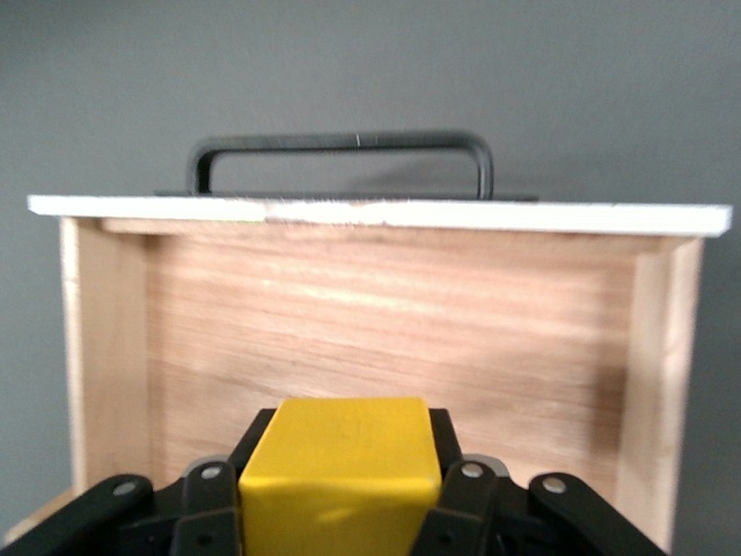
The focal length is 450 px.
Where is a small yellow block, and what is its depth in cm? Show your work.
Position in the image: (340, 477)
Endpoints: (240, 477), (440, 477)
Span in the image = 440 - 240 = 200 px
Physical span: about 4.6 cm
Depth = focal length * physical span / span in the image = 450 * 4.6 / 200 = 10.3 cm
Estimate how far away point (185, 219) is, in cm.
25.3
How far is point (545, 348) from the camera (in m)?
0.24
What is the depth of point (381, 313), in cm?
26.4
